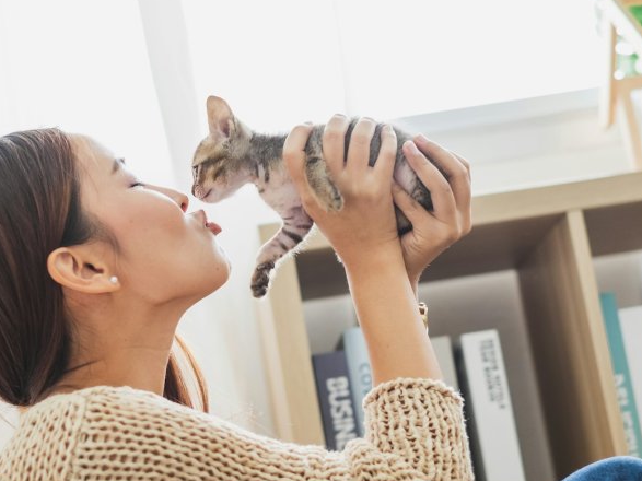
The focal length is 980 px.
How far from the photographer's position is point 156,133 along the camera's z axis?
1590mm

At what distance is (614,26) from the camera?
5.42ft

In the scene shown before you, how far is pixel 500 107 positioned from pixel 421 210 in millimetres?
1016

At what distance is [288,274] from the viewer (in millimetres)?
1287

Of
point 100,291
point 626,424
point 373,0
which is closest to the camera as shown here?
point 100,291

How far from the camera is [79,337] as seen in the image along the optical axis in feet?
2.90

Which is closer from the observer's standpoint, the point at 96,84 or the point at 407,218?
the point at 407,218

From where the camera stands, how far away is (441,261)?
1.60 m

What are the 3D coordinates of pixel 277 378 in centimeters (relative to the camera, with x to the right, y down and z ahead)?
(-6, 19, 137)

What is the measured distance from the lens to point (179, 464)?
0.70 m

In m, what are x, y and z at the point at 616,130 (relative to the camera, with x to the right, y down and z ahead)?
(0.55, -0.20, 1.84)

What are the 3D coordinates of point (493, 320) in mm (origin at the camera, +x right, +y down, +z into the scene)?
(313, 146, 1780)

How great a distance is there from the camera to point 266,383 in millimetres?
1562

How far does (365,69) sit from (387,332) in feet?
3.12

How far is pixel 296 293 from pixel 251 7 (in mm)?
609

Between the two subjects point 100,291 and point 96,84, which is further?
point 96,84

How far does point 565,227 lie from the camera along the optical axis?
4.47 ft

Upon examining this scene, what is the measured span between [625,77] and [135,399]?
1328 millimetres

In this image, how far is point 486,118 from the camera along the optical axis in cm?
185

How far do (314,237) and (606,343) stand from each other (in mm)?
418

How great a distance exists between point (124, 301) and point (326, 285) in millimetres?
763

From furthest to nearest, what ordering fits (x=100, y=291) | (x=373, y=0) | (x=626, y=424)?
1. (x=373, y=0)
2. (x=626, y=424)
3. (x=100, y=291)

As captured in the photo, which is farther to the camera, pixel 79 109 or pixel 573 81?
pixel 573 81
